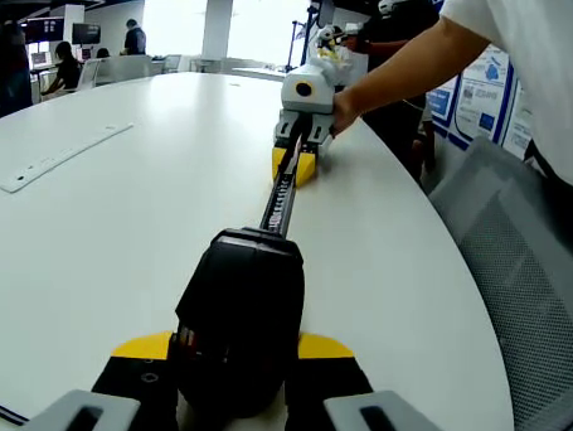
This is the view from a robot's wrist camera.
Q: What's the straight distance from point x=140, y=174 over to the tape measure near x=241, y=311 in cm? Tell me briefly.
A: Approximately 27.6 cm.
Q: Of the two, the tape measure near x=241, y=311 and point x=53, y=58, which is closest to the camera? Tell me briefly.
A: The tape measure near x=241, y=311, I think.
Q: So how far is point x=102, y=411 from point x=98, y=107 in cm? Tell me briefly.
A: Somewhere around 76.9 cm.
